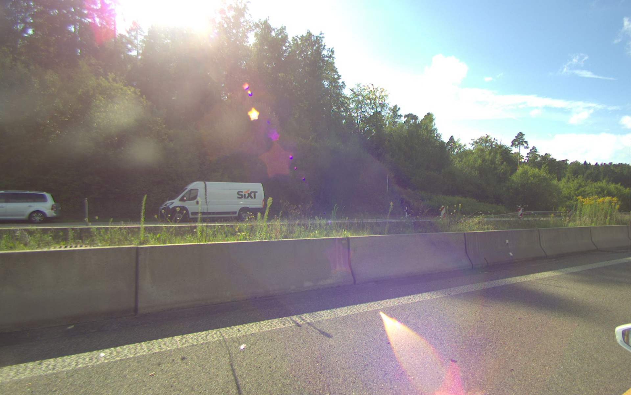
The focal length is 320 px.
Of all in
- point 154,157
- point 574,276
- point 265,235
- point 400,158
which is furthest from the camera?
point 400,158

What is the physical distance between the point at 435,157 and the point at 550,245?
2389 inches

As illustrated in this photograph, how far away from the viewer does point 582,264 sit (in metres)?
8.18

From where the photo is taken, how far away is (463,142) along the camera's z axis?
71.7 m

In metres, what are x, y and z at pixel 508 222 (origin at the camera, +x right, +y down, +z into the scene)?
(5.88, 0.65, 9.99)

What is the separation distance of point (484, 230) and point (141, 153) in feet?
71.5

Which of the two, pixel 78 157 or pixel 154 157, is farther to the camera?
pixel 154 157

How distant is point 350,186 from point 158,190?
61.8ft

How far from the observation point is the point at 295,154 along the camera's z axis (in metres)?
31.5

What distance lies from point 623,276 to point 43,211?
22699mm

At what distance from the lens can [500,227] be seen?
8.93 meters

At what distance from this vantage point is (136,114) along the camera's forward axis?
2284cm

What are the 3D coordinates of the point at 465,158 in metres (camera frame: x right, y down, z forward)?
(32.31, -8.74, 70.70)

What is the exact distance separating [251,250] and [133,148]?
20.3 meters

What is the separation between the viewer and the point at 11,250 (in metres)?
3.77

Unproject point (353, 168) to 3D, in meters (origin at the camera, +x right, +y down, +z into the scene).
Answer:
(3.72, -3.24, 34.14)

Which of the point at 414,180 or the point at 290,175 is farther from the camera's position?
the point at 414,180

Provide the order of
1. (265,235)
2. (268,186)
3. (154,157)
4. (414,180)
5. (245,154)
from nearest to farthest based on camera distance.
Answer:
(265,235) < (154,157) < (245,154) < (268,186) < (414,180)

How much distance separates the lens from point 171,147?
2473cm

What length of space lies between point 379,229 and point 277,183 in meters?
23.3

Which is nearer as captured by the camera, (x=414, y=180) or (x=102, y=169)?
(x=102, y=169)

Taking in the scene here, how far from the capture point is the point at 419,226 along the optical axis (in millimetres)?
7925

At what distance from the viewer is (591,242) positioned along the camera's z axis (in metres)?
11.4
